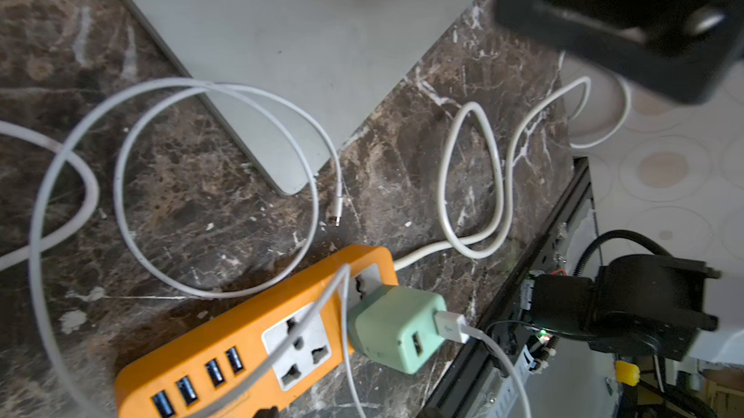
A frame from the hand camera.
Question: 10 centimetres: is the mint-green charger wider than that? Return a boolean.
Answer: false

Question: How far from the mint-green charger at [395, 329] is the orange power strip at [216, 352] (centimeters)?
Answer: 8.4 centimetres

